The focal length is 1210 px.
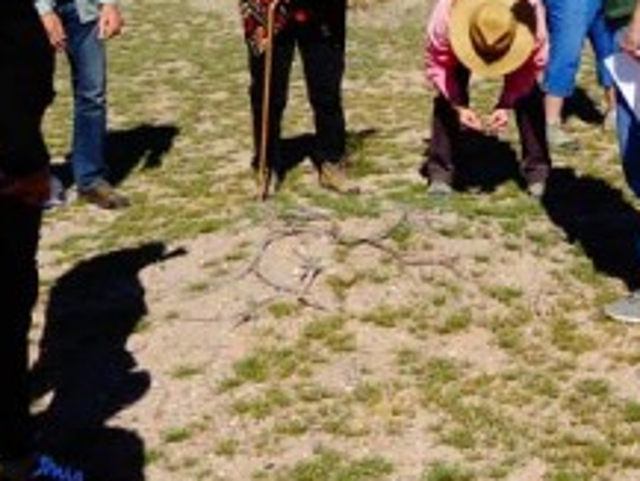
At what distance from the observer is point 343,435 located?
169 inches

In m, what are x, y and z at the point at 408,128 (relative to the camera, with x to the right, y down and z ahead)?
(0.60, -0.76, 8.25)

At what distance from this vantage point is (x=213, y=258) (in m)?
5.80

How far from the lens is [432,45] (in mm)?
5832

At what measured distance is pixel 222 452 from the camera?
13.9 ft

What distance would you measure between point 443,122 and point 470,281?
1.27 metres

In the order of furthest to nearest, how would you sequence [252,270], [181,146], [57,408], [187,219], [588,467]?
[181,146]
[187,219]
[252,270]
[57,408]
[588,467]

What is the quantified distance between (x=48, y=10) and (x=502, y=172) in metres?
2.57

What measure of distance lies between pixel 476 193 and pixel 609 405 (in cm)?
243

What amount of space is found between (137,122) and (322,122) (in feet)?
8.78

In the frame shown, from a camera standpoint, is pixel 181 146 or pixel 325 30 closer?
pixel 325 30

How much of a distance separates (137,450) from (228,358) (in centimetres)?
66

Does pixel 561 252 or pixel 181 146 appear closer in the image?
pixel 561 252

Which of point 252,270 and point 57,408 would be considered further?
point 252,270

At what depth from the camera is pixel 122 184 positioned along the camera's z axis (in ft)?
24.3

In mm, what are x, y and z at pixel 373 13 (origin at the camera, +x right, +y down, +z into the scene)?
(564, -2446, 13035)

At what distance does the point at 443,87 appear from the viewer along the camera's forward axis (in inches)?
233

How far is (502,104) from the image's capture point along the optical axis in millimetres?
5957

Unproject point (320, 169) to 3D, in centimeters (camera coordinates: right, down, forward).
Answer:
(1, -39, 682)

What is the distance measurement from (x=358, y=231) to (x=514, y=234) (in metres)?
0.78

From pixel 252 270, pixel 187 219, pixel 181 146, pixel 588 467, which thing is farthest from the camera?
pixel 181 146

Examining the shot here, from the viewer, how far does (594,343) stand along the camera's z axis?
15.7 ft

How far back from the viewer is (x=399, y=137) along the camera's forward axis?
8.00 metres
